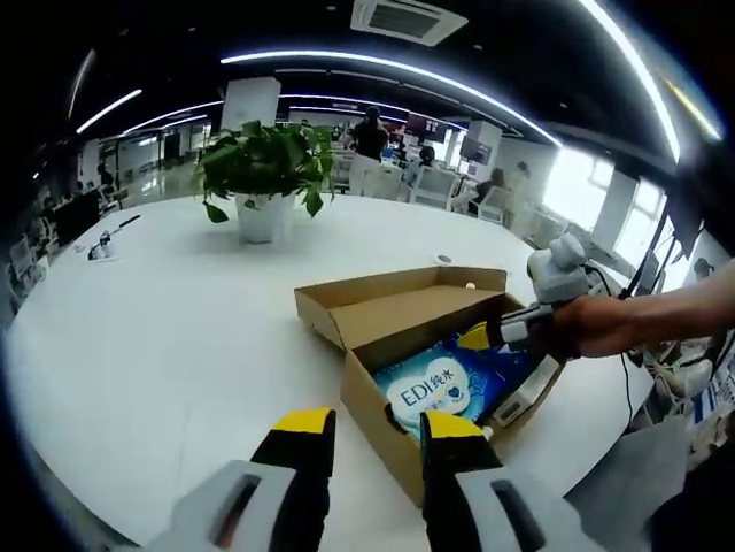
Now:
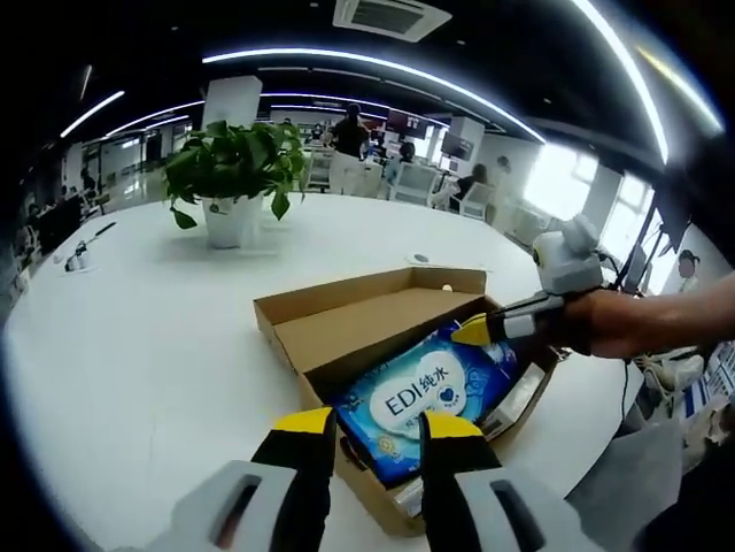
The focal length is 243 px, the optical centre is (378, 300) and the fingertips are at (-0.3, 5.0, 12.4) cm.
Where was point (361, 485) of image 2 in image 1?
[395, 451]
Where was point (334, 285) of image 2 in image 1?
[368, 279]
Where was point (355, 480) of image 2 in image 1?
[389, 447]
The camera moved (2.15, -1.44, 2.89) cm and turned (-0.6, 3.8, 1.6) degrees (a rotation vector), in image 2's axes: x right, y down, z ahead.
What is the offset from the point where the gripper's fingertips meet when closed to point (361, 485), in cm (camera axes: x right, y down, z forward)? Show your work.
In image 1: (395, 451)
Lens distortion: too large to triangulate
Depth by eye ≈ 14.7 cm
Right of the camera ≈ -1.4 cm
Down from the camera ≈ 14.3 cm
From the fingertips = (right, down, depth) - fingertips = (-1.4, 14.3, 14.7) - (-0.3, 5.0, 12.4) = (-1.1, 9.3, 2.3) cm
Would closing now pinch that exact spot? no
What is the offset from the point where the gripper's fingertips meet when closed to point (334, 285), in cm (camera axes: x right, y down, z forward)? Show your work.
In image 1: (368, 279)
Lens distortion: small
Corrected for the turn = (368, 279) rotated by (0.6, -3.8, -1.6) degrees = (351, 277)
Disparity in x = 351 - 334 = 17 px
Pixels from centre = 351 - 378 = -27 px
Depth = (focal length · move right - pixels from centre · move ahead) / disparity = (243 · 2.15 - (-27) · 2.89) / 17 = (522.45 - (-78.03)) / 17 = 600.48 / 17 = 35.3 cm
Right of the camera = (x - centre x) · depth / focal length = (334 - 378) · 35.3 / 243 = -6.4 cm
Down from the camera = (y - centre y) · depth / focal length = (285 - 300) · 35.3 / 243 = -2.2 cm
From the fingertips = (right, down, depth) - fingertips = (-6.4, -2.2, 35.3) - (-0.3, 5.0, 12.4) = (-6.1, -7.2, 22.9) cm
Would closing now pinch that exact spot? no
